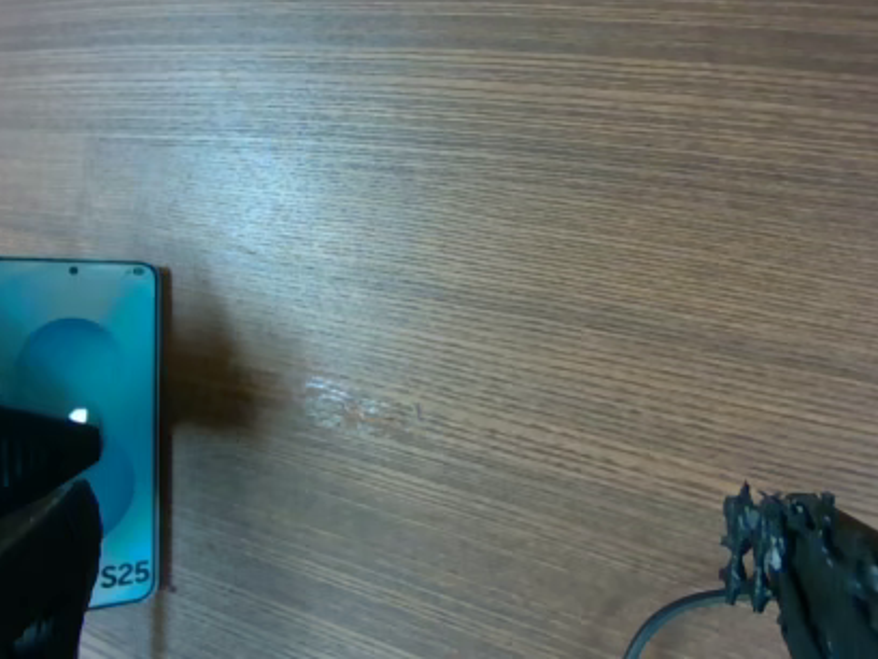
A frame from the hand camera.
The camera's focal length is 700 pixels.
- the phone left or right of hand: Left.
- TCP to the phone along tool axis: 6.8in.
